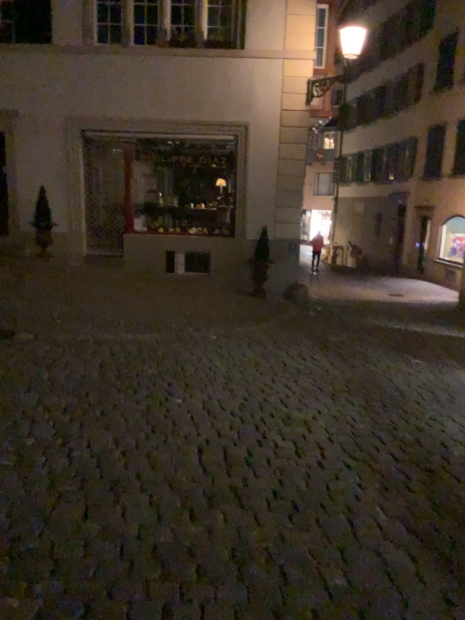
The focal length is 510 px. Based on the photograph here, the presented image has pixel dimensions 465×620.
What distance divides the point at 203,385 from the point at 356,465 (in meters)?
1.65

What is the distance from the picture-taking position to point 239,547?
222 centimetres

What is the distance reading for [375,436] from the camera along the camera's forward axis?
365 cm

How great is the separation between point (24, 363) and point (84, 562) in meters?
2.82

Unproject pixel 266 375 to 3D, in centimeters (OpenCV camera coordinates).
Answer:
(33, 68, 487)

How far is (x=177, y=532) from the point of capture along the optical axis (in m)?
2.28

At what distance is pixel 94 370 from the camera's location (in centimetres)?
451

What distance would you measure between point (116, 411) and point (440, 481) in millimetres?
2158

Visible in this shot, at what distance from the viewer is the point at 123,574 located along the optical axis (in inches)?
77.8

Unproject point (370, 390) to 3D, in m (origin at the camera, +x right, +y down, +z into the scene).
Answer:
(1.27, 0.79, 4.69)

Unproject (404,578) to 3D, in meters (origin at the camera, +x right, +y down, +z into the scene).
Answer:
(0.71, 1.13, 2.12)

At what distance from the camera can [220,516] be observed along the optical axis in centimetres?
246

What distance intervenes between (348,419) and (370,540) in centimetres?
158

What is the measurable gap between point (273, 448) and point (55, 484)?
136 centimetres

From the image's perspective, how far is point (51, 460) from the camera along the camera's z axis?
2.83 m

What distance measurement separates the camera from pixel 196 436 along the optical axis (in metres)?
3.38

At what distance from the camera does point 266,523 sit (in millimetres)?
2436
